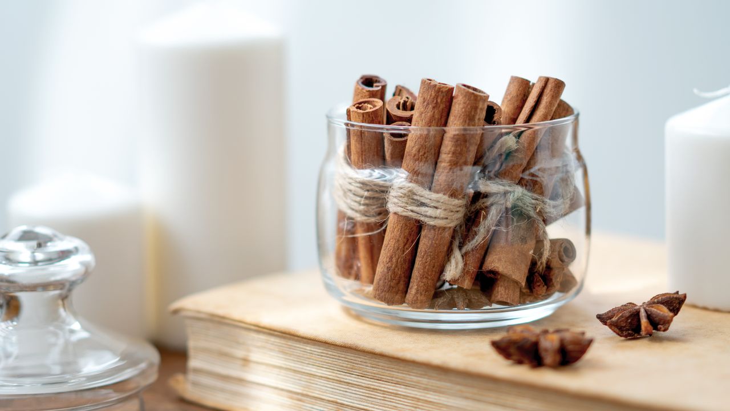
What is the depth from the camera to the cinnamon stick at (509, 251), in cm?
68.8
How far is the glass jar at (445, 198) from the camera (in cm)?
69.5
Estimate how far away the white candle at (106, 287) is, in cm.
80.6
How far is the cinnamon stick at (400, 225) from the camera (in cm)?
69.3
